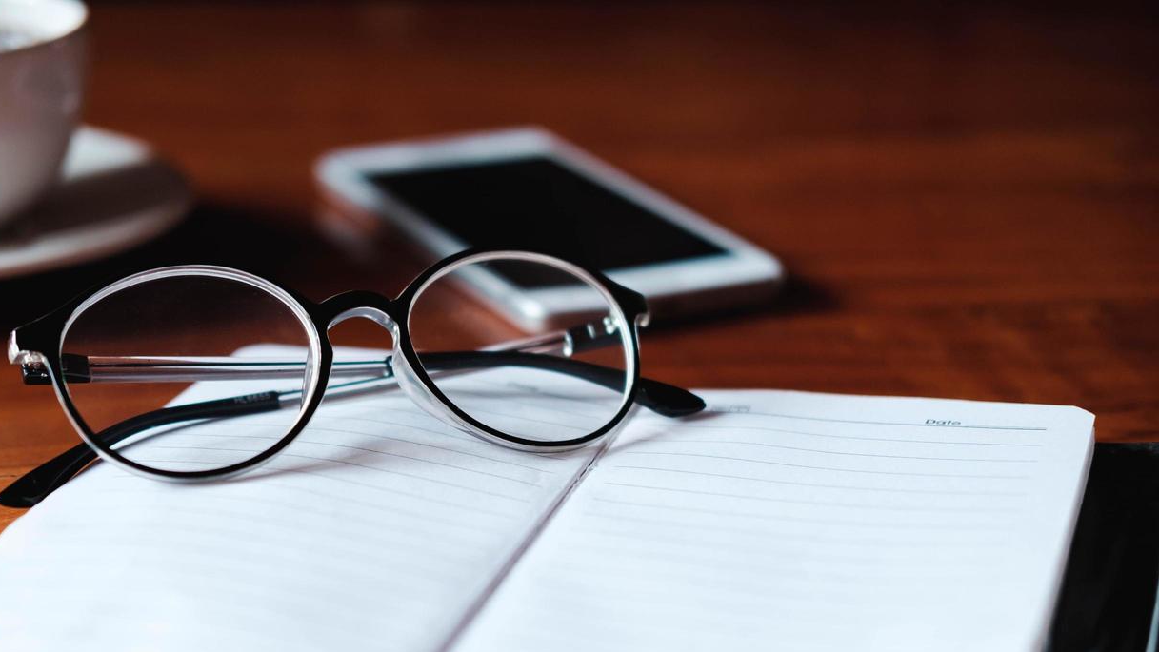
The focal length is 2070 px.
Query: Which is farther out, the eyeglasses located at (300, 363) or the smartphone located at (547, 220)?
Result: the smartphone
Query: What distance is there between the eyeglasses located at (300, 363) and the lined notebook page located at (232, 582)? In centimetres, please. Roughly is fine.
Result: 9 centimetres
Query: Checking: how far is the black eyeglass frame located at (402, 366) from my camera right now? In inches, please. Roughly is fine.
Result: 17 inches
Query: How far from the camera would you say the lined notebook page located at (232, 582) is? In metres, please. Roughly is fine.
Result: 0.37 metres
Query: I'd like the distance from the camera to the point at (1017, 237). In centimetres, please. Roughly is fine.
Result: 59 centimetres
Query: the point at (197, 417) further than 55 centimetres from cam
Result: no
